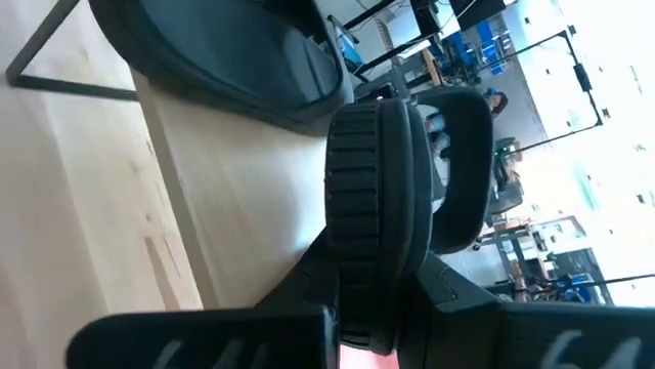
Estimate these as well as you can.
So how far is point (x=618, y=187) from point (x=193, y=236)? I need it in feet.
13.8 feet
Looking at this photo, is point (x=358, y=29) farther from the camera than the strap @ (x=463, y=168)? (yes/no)
yes
Give me the depth of point (x=575, y=129). I need it in feet.
10.8 feet
